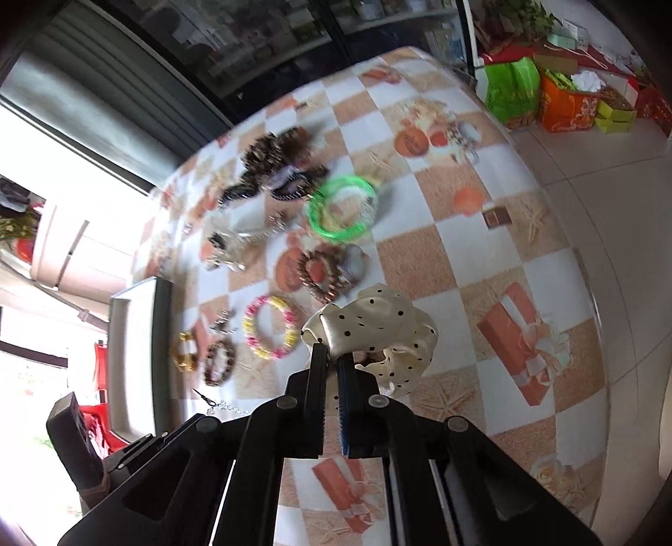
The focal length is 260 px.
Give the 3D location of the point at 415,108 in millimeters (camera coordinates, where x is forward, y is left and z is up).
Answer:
(265, -112, 232)

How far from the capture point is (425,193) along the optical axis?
0.237m

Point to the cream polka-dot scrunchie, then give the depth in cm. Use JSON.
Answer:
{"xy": [374, 327], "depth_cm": 12.7}

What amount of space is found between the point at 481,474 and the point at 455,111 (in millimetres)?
347

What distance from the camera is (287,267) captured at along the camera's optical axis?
28.4cm

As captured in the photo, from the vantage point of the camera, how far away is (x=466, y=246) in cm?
20.6

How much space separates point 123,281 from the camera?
118.4 centimetres

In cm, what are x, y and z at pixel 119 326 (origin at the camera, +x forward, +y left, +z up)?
(41.7, 45.2, -8.6)

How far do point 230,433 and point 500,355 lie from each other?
0.199 meters

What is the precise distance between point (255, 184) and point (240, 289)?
0.514ft

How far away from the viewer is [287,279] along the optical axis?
0.280 metres

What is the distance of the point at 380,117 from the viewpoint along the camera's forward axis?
0.288 m

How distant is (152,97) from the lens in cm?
42.2

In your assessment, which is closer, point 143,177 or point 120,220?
point 143,177

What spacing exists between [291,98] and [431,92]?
0.890 feet

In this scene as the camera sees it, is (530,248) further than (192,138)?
No

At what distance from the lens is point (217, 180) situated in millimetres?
406

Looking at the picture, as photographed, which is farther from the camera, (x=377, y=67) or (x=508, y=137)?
(x=377, y=67)
